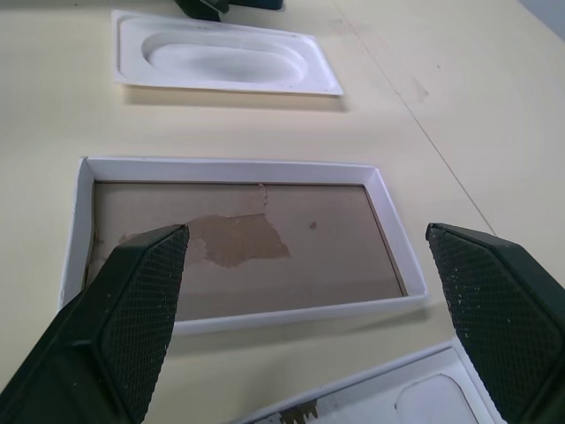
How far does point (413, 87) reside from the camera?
358 mm

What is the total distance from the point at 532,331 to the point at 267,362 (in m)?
0.130

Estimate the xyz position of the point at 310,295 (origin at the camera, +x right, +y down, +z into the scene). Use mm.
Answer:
(18, 47, 194)

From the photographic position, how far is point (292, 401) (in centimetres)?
16.2

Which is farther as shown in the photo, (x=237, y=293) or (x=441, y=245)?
(x=237, y=293)

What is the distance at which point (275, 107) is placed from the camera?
281 mm

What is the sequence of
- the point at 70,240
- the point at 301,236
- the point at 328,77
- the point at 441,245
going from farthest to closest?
the point at 328,77, the point at 301,236, the point at 70,240, the point at 441,245

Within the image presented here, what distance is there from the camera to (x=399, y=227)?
0.750ft

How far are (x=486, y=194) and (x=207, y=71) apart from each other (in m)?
0.252

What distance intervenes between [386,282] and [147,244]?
0.555ft

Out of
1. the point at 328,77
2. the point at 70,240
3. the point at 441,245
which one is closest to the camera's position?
the point at 441,245

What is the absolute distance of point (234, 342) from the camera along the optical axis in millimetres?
171

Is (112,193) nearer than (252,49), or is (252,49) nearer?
(112,193)

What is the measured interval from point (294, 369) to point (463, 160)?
240 mm

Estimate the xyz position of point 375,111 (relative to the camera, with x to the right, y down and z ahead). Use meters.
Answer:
(0.088, -0.090, 0.314)

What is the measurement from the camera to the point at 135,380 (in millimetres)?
66

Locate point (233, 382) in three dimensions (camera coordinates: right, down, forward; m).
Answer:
(-0.021, 0.079, 0.160)

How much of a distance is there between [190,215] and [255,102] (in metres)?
0.122

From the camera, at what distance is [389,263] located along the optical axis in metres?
0.221

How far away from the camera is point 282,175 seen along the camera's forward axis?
23.2 centimetres

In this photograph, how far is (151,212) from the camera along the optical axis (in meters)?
0.197

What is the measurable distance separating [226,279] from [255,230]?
0.119ft

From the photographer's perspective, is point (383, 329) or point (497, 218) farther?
point (497, 218)
